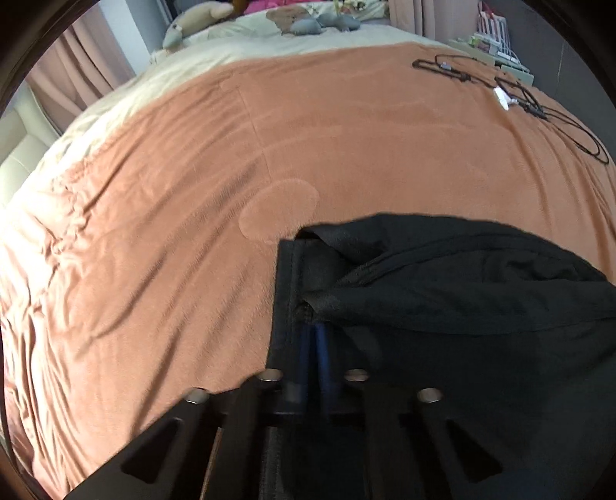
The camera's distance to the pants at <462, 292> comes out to 10 cm.
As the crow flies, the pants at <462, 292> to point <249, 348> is 11 cm.
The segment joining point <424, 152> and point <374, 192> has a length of 6 cm.
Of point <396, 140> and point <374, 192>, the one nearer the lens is point <374, 192>.
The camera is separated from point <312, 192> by 15 cm.
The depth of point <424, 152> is 15 cm.
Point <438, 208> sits 13 cm from the camera.
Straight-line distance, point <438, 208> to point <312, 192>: 8 cm.
